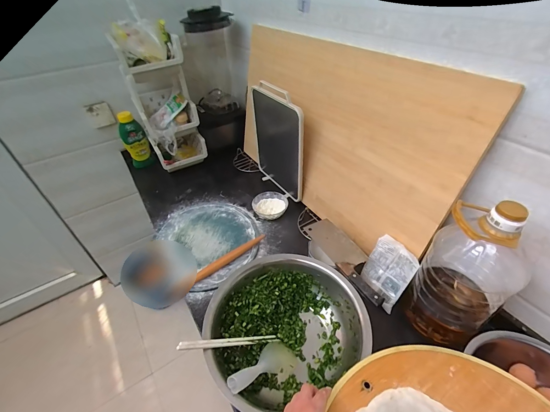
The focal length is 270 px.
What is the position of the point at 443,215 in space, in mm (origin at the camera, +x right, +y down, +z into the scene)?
(358, 21, 577)

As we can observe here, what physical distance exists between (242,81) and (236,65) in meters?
0.08

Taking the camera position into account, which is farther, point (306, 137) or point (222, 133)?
point (222, 133)

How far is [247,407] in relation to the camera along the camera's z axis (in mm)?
474

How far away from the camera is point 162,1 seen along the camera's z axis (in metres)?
1.06

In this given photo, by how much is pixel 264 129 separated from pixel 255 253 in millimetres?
502

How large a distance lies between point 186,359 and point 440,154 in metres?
1.36

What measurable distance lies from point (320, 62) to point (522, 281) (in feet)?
2.29

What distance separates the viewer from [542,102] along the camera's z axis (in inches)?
17.11

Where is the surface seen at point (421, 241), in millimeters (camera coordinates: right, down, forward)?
(338, 82, 626)

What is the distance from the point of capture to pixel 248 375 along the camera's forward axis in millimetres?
510

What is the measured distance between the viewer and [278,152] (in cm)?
111.3

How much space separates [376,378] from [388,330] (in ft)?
0.74

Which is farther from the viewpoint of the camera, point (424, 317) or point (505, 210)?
point (424, 317)

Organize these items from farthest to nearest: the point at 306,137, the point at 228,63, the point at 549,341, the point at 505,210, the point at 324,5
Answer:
the point at 228,63
the point at 306,137
the point at 324,5
the point at 549,341
the point at 505,210

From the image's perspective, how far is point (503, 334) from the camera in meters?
0.55

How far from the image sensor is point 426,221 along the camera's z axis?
0.61m

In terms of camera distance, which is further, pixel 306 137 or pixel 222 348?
pixel 306 137

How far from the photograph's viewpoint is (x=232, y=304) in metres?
0.66

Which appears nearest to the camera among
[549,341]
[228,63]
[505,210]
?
[505,210]

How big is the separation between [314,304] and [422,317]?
250 millimetres

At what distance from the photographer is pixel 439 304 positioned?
57.8 cm

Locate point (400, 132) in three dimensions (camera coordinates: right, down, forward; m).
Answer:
(0.292, -0.170, 0.630)
